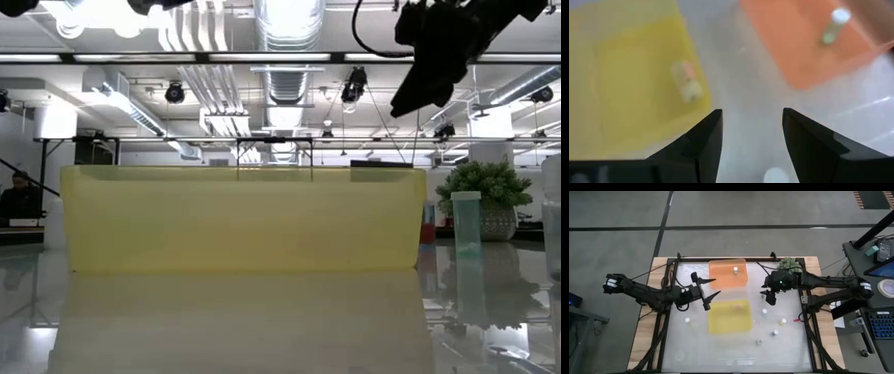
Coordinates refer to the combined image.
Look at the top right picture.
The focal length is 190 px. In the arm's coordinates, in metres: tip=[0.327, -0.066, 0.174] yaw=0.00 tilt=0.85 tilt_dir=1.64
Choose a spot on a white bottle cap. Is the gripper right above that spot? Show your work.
White bottle cap: at (775, 180)
Where the gripper would land: (756, 159)
Error right in the image ≈ 0.017 m
Error up in the image ≈ -0.029 m
Image right, in the arm's axes = (cos(yaw), sin(yaw)) = (cos(0.00), sin(0.00)) = (1.000, 0.000)
Image up, in the arm's axes = (-sin(yaw), cos(yaw)) = (0.000, 1.000)
Move = error right × image right + error up × image up = 0.017 × (1.000, 0.000) + (-0.029) × (0.000, 1.000) = (0.017, -0.029) m
Goal = tip + move = (0.327, -0.066) + (0.017, -0.029) = (0.344, -0.095) m
Length of the move = √(0.017² + (-0.029)²) = 0.034 m
Lined up (within 0.02 m)? 0.034 ≥ 0.02, so no
